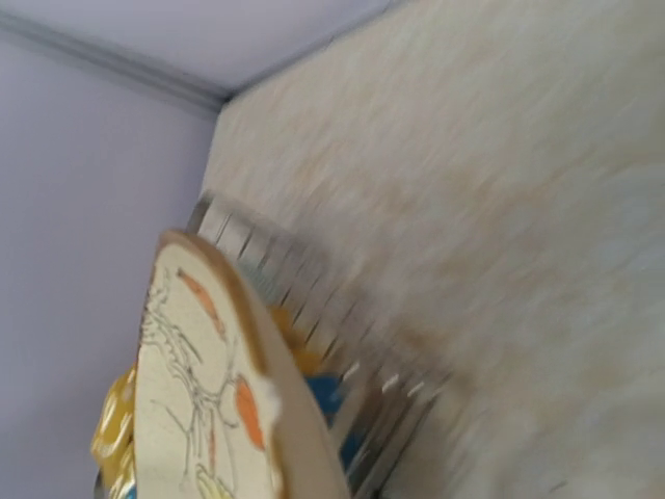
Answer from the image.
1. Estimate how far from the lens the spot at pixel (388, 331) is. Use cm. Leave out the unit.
42.6
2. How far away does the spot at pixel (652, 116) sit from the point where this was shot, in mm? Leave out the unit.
286
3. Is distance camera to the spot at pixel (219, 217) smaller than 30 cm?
No
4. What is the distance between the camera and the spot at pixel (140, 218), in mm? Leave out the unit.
808
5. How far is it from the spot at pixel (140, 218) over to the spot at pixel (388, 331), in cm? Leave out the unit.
52.6
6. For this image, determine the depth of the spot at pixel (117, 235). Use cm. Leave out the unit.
78.3
